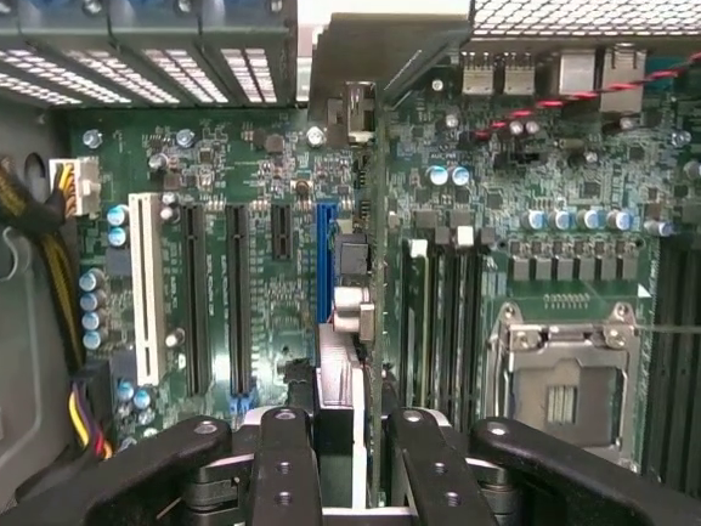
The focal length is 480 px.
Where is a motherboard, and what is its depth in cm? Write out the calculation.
Location: (526, 215)
Edge pixels: (79, 248), (656, 274)
Size in the image = √((656 - 79)² + (274 - 248)²) = 578 px
Real size ≈ 27.4 cm
Depth = focal length × real size / size in the image = 480 × 27.4 / 578 = 22.8 cm
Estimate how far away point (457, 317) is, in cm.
22.6
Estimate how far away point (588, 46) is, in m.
0.186
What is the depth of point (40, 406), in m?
0.201
